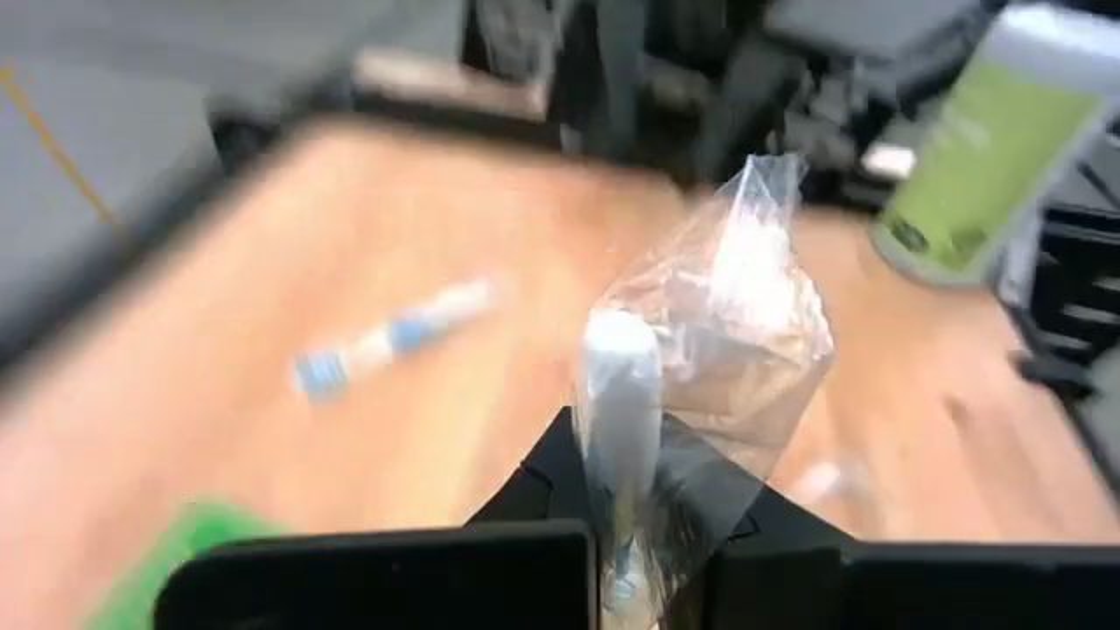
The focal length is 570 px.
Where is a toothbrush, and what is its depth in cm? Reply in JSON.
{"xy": [417, 326], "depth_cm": 42.6}
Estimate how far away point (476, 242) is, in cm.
50.4
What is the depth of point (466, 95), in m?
0.669
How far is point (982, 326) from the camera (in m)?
0.488
